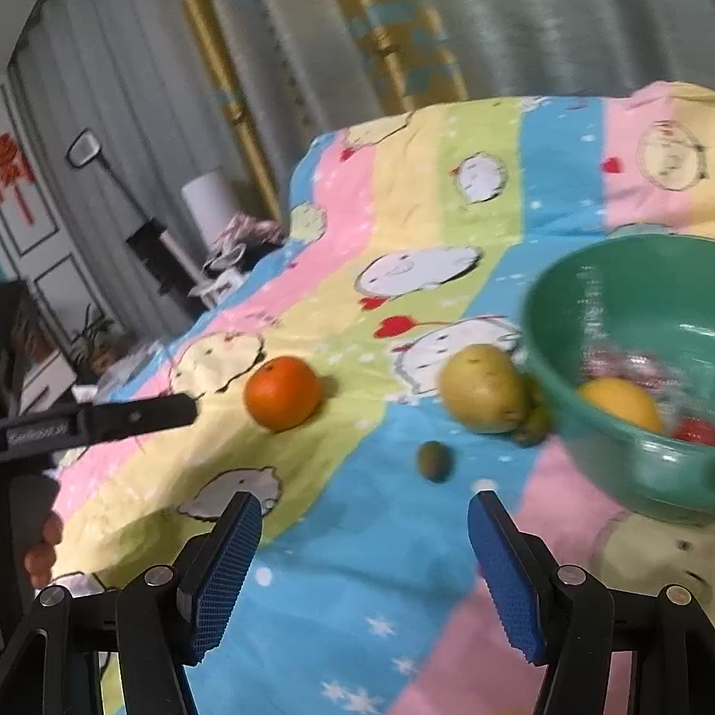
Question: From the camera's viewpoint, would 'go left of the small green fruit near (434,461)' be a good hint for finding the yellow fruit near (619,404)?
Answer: No.

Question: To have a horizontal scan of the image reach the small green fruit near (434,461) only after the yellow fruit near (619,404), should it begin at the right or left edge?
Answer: Right.

